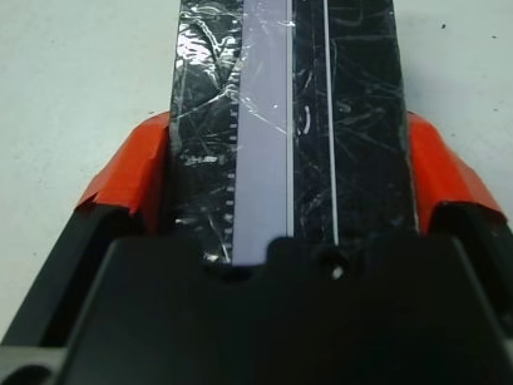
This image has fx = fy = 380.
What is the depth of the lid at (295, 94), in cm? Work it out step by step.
True size ≈ 6.6 cm
Edges: (172, 102), (402, 88)
Size in pixels = √((402 − 172)² + (102 − 88)²) = 230 px
Depth = focal length × true size / size in pixels = 380 × 6.6 / 230 = 10.9 cm
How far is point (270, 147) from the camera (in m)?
0.103
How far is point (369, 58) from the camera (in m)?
0.109
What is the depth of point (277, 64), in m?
0.111
